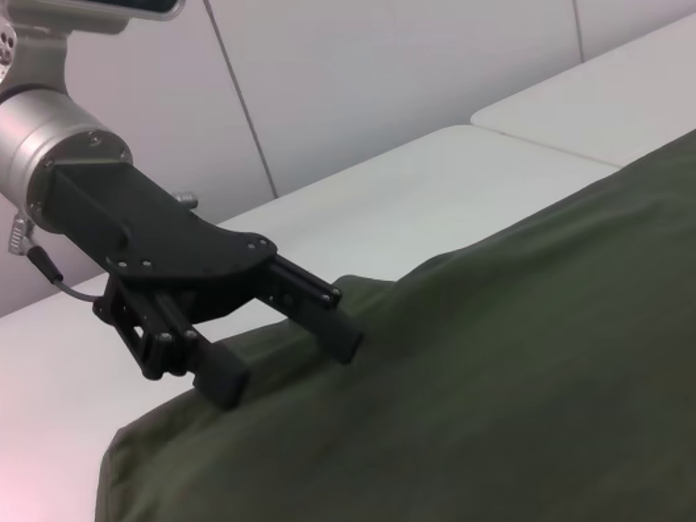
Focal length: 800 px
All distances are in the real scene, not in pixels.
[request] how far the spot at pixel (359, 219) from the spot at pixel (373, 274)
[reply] 4.3in
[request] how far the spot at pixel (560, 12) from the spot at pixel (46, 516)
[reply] 28.3in
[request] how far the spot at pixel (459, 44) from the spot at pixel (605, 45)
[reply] 7.5in
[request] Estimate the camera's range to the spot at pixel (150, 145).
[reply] 30.2in
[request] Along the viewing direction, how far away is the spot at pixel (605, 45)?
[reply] 35.9in
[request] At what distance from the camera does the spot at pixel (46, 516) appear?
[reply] 17.4in
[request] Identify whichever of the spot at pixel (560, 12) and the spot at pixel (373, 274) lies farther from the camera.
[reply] The spot at pixel (560, 12)
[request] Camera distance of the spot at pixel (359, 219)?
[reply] 26.8in
